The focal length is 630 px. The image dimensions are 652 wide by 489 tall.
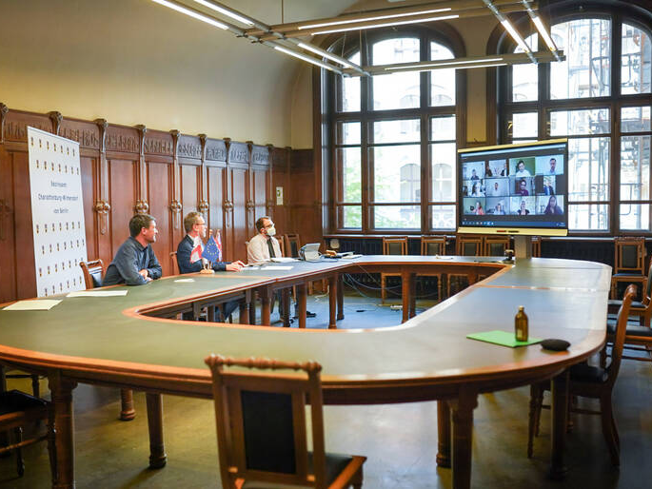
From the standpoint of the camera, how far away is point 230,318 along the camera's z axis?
6240 millimetres

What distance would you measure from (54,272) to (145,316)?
2.38 metres

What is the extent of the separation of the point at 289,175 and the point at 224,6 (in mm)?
5362

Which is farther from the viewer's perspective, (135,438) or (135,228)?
(135,228)

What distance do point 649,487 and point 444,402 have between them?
104cm

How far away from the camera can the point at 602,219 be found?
8.85 meters

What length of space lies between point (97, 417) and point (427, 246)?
5827mm

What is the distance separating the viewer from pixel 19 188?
229 inches

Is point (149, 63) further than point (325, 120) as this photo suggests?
No

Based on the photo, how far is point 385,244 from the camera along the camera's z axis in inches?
357

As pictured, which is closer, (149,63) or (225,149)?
(149,63)

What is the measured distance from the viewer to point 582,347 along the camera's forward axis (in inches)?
101

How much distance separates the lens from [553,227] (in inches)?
266

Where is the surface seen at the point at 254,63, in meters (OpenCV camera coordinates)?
(-1.02, -2.58, 8.94)

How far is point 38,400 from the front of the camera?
3002mm

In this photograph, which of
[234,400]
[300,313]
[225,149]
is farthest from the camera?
[225,149]

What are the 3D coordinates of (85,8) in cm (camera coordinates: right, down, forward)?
(-240, -236, 627)

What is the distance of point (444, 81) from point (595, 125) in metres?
2.26

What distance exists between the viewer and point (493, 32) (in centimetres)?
896

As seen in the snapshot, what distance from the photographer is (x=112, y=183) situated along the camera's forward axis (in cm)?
690

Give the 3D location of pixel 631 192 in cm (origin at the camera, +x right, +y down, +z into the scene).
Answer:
(425, -72, 870)

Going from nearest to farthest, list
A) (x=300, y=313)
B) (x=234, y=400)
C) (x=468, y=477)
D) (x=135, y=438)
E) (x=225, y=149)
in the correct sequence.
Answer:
(x=234, y=400), (x=468, y=477), (x=135, y=438), (x=300, y=313), (x=225, y=149)

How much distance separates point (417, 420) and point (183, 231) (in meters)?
4.79
